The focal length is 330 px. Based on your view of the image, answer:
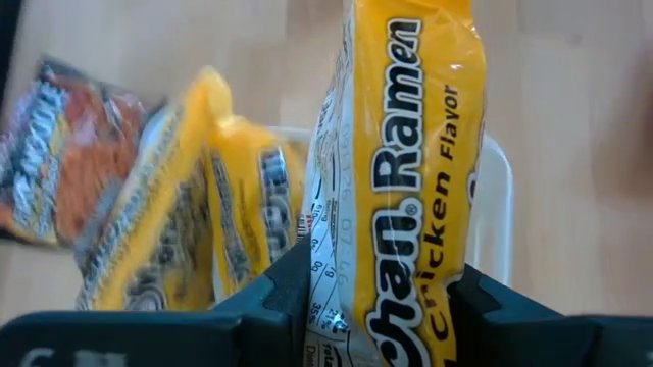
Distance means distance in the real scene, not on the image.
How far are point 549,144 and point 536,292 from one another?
107mm

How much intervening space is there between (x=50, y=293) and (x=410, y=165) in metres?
0.308

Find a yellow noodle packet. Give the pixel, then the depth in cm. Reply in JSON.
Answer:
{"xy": [409, 153], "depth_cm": 6.1}

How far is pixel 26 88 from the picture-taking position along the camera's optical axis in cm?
27.8

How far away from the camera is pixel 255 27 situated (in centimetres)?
27.3

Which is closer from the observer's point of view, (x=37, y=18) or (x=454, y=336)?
(x=454, y=336)

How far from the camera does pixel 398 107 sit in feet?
0.202

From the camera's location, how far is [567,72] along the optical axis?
0.248 metres

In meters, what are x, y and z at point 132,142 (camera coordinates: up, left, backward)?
(0.032, 0.143, -0.238)

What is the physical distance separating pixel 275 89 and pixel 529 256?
22.5cm

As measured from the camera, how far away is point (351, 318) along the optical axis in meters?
0.060

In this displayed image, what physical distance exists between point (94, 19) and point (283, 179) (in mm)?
271

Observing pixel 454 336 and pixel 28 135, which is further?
pixel 28 135

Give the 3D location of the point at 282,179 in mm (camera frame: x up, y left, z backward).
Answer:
(3, 21, -146)

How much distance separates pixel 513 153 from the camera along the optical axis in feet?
0.794

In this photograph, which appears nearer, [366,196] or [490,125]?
[366,196]

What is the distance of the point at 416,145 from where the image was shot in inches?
2.41

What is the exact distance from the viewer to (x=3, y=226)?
234mm
